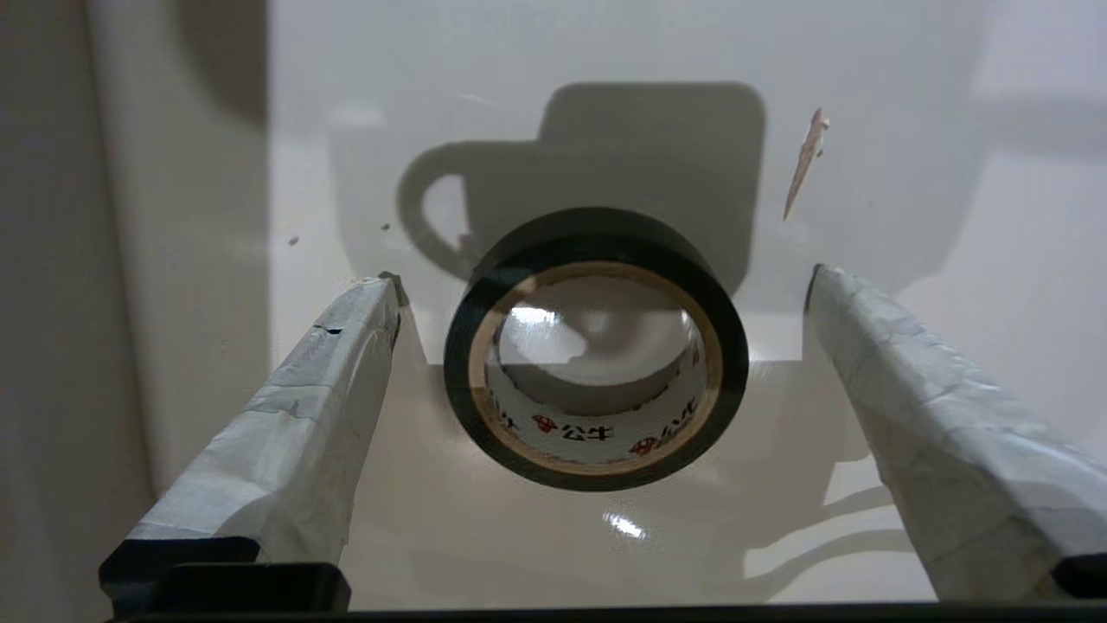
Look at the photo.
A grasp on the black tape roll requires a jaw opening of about 7 centimeters.
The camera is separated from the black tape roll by 12 centimeters.
